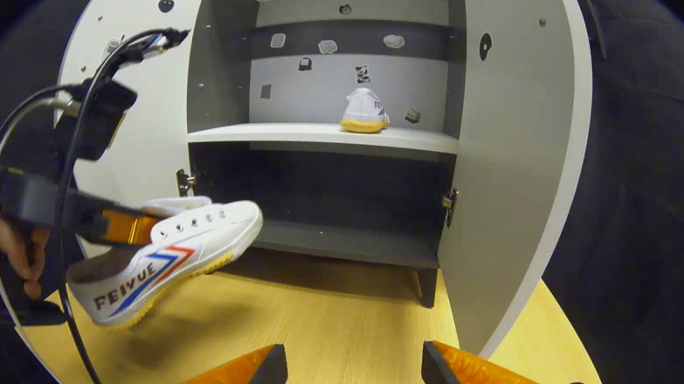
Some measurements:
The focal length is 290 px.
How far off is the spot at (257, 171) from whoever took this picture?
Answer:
738 millimeters
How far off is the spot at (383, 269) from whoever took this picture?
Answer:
578 millimeters
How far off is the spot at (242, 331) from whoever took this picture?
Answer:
379 millimeters
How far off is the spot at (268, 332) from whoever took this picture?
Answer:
384 millimeters
